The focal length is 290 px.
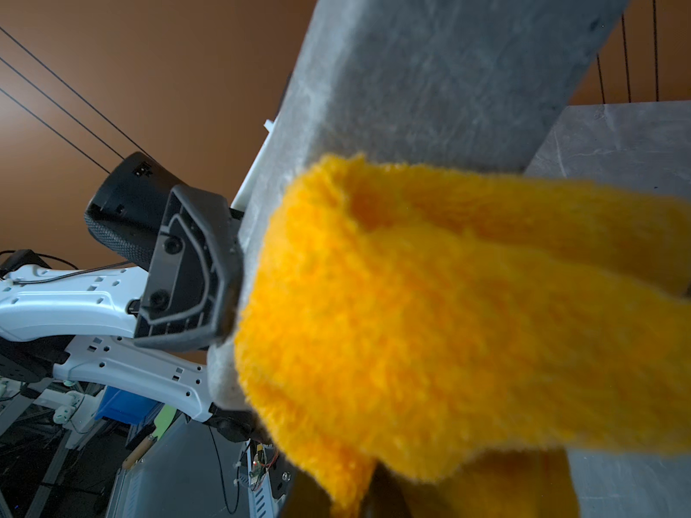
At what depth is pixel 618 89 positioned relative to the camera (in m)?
0.482

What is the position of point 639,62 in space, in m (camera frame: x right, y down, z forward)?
(0.453, -0.282, 0.438)

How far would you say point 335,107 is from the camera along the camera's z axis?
0.200 feet

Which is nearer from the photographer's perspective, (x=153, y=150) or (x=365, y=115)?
(x=365, y=115)

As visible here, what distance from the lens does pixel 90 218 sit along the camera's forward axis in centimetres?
18.7

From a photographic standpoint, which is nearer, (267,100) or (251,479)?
(251,479)

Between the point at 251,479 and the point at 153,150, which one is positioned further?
the point at 153,150

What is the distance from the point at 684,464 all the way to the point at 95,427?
1.609 metres

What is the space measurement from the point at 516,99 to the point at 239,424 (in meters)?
0.520

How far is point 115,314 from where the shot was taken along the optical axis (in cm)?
26.7

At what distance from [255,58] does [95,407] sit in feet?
4.421

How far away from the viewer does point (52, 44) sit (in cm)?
47.2

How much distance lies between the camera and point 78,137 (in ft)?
1.731

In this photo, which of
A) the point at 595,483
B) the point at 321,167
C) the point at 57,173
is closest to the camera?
the point at 321,167

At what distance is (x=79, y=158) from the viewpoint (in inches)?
21.21

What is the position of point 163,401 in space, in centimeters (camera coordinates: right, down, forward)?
(-25.6, 18.7, 41.5)

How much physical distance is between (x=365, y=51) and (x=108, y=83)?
677 mm

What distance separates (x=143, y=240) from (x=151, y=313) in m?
0.106

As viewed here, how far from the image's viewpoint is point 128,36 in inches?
19.76

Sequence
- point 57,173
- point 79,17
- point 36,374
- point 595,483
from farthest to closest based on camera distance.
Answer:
point 57,173 → point 79,17 → point 36,374 → point 595,483

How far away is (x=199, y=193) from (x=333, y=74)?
8.6 cm

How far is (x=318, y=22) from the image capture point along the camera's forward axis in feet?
0.218

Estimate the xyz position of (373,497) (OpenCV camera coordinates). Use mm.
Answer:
(6, 48, 64)
